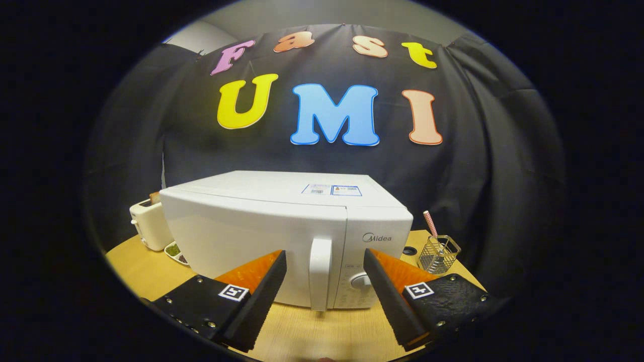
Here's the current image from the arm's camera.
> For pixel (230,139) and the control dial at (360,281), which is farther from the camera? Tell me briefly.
Pixel (230,139) is farther.
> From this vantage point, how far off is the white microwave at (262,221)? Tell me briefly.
Somewhere near 15.6 centimeters.
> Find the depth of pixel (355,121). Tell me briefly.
I'd estimate 57.0 centimeters.
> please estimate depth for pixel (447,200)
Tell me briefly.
Roughly 54.6 centimeters.
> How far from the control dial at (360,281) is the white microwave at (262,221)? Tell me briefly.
~14.2 centimeters
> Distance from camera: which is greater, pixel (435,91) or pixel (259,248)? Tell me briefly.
Pixel (435,91) is further away.
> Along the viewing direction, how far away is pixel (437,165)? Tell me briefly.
It's roughly 55.6 centimeters from the lens.
